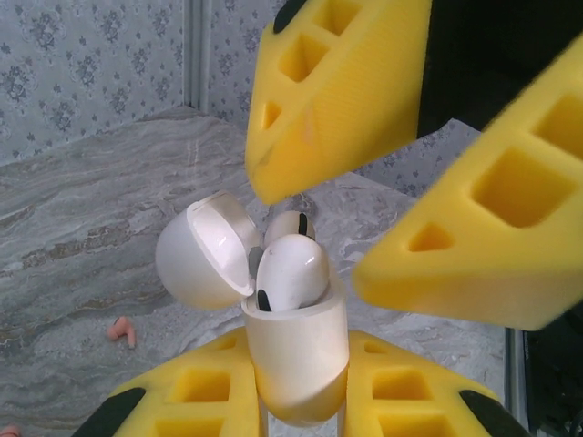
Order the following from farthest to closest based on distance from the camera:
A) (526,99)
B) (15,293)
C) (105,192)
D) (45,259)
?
(105,192), (45,259), (15,293), (526,99)

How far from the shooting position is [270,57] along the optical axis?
0.083m

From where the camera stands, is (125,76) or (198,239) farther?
(125,76)

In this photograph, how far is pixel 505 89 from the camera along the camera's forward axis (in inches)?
4.05

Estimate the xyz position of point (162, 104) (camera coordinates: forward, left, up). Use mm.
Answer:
(782, 293, 253)

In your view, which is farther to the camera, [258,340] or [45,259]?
[45,259]

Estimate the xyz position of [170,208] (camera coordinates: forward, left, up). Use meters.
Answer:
(0.504, 0.177, 0.014)

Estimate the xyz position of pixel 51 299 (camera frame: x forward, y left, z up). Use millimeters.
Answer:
(356, 246, -81)

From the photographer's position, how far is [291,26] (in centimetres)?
8.2

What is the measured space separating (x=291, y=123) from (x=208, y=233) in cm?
2.9

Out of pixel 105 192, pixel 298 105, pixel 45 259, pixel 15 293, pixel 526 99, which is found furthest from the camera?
pixel 105 192

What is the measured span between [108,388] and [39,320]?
10.3 cm

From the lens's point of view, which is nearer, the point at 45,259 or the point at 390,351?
the point at 390,351

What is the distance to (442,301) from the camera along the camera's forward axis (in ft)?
0.196

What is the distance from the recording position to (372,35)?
75 millimetres

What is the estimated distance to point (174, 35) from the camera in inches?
28.97

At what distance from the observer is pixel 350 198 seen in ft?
2.013

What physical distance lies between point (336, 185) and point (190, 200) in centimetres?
25.7

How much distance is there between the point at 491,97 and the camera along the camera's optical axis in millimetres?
108

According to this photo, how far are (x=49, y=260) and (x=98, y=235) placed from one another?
0.198 feet

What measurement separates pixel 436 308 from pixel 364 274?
0.015 m

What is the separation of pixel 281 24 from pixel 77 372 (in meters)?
0.339

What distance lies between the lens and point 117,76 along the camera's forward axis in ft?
2.143
